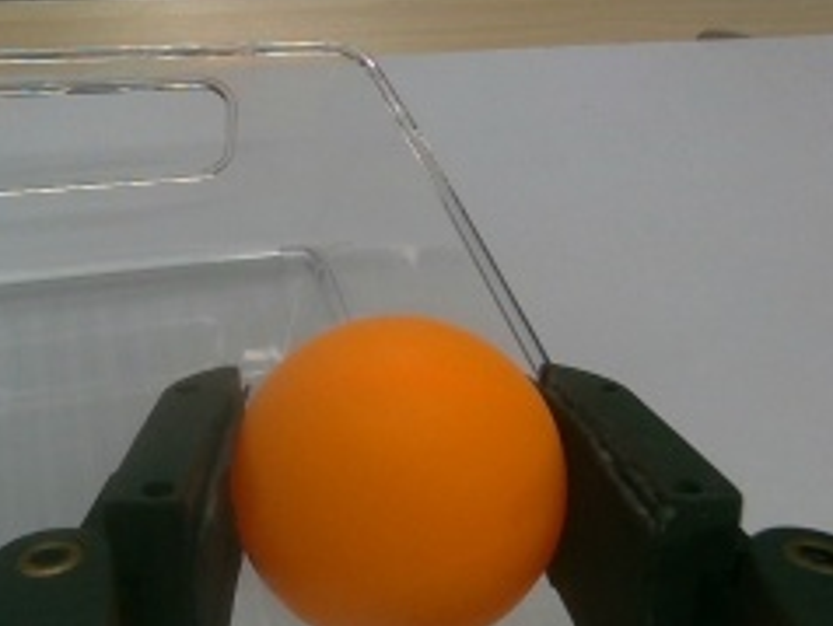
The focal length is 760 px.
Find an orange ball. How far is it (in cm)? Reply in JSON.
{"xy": [400, 477], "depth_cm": 6.9}
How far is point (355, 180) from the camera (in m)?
0.293
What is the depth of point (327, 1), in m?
0.416
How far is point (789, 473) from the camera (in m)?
0.239
